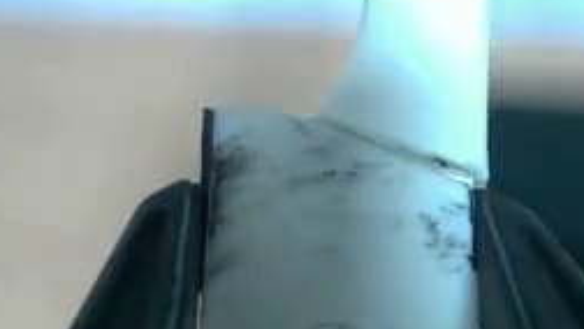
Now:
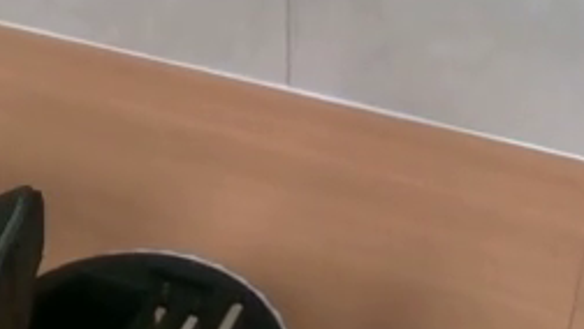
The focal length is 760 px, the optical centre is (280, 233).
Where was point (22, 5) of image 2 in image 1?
out of view
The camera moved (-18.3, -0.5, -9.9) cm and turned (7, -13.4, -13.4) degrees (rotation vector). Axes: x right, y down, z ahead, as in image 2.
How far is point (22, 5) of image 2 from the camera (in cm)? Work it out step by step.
In image 1: out of view, so can't triangulate
Estimated depth ≈ 86.6 cm
